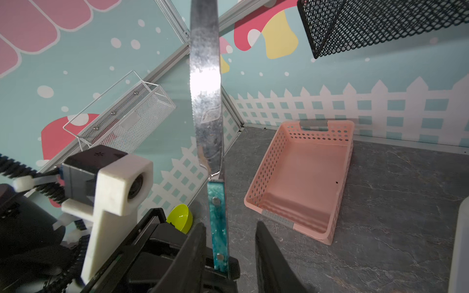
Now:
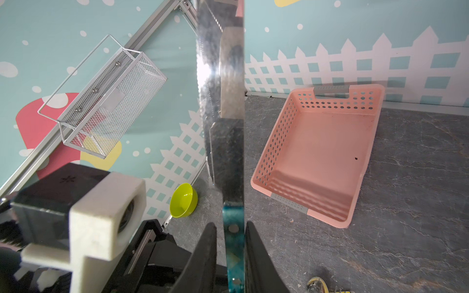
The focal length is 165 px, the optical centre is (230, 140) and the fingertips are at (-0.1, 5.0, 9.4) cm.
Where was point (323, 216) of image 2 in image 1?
[306, 229]
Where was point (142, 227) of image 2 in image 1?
[149, 213]
